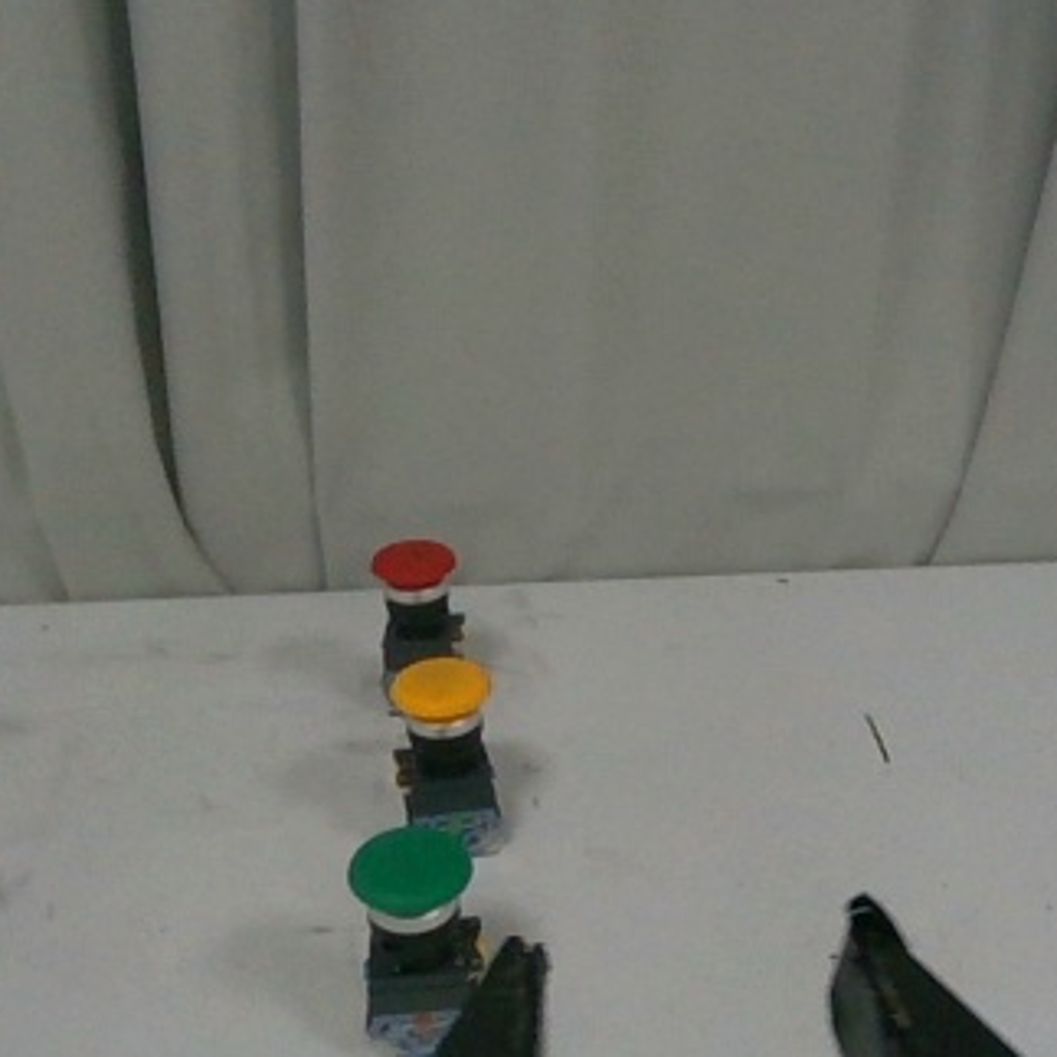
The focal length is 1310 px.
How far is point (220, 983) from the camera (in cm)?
46.9
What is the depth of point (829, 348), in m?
0.64
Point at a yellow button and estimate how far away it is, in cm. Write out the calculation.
Location: (440, 688)
Edges: (391, 690), (489, 690)
Size in pixels = 489 - 391 = 98 px
Actual size ≈ 3.7 cm
Depth = focal length * actual size / size in pixels = 1310 * 3.7 / 98 = 49.5 cm
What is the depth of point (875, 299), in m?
0.63
